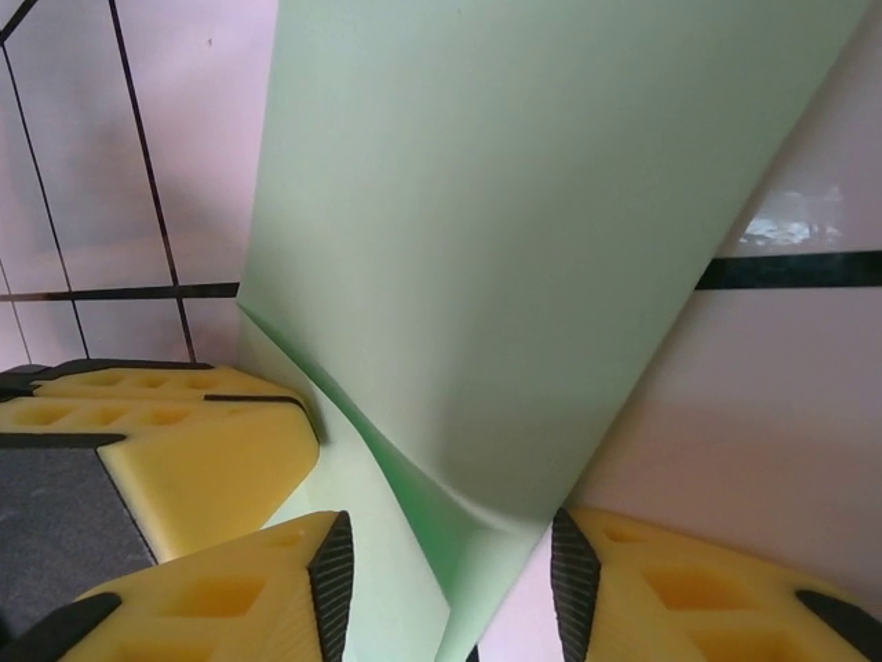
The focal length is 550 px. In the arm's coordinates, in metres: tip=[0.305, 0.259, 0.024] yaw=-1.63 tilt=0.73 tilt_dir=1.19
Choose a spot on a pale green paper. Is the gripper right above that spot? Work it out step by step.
Pale green paper: pixel (503, 186)
Where the gripper would land: (493, 507)
Offset right in the image ≈ 0.004 m
Offset up in the image ≈ 0.057 m
Image right, in the arm's axes = (cos(yaw), sin(yaw)) = (cos(-1.63), sin(-1.63)) = (-0.059, -0.998)
Image up, in the arm's axes = (-sin(yaw), cos(yaw)) = (0.998, -0.059)
Move = offset right × image right + offset up × image up = 0.004 × (-0.059, -0.998) + 0.057 × (0.998, -0.059) = (0.057, -0.007) m
New position = tip + move = (0.305, 0.259) + (0.057, -0.007) = (0.362, 0.252) m
Length of the move = √(0.057² + (-0.007)²) = 0.057 m
Lined up (within 0.02 m)? 0.057 ≥ 0.02, so no
